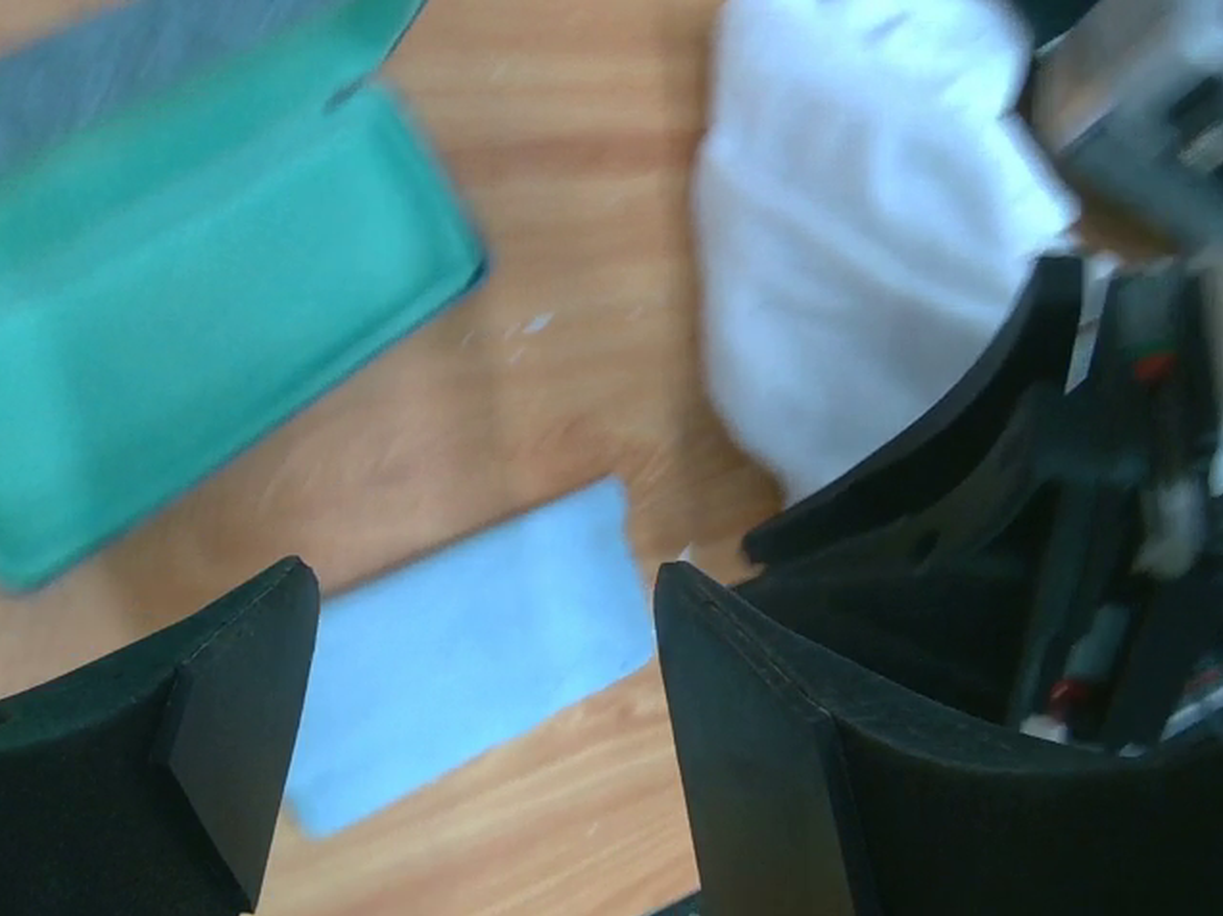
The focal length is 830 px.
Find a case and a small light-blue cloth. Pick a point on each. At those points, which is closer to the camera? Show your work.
Case: pixel (98, 308), depth ≈ 22.0 cm
Small light-blue cloth: pixel (500, 628), depth ≈ 26.8 cm
Comparison: 22.0 < 26.8
Closer: case
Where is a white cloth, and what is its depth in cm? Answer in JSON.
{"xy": [884, 206], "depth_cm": 25.0}
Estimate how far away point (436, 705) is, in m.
0.26
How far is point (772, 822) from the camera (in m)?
0.09
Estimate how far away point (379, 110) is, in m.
0.25
